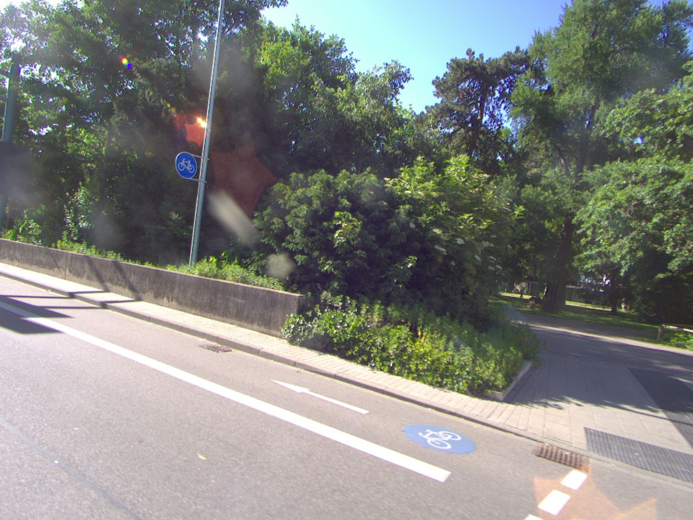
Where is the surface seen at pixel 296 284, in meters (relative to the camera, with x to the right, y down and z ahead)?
(-1.11, 0.51, 9.30)

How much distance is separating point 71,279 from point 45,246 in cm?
287

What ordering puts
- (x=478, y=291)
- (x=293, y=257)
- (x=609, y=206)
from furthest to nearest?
1. (x=609, y=206)
2. (x=478, y=291)
3. (x=293, y=257)

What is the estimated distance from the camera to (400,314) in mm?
7616

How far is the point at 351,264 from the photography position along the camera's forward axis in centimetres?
806

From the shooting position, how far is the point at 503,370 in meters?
6.64

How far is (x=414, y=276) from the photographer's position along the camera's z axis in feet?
29.6

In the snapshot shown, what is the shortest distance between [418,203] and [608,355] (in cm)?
761

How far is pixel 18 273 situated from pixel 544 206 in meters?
28.5

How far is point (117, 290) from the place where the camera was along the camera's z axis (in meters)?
10.8

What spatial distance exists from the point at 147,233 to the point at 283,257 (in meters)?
6.14

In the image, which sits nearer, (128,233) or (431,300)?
(431,300)

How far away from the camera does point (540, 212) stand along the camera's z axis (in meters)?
28.2

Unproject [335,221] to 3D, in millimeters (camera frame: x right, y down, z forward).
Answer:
(-218, -678, 7909)

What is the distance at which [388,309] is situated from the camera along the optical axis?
8467 mm

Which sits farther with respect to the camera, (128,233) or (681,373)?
(128,233)

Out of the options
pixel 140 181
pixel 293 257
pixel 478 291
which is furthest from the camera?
pixel 140 181

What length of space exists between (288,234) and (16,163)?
13.6m

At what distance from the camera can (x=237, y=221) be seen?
40.3 feet

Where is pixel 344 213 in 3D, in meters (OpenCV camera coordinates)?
(-0.05, -0.85, 8.29)

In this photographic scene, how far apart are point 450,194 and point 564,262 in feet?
82.8

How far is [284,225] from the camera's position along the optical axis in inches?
379

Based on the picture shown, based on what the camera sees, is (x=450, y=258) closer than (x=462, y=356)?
No
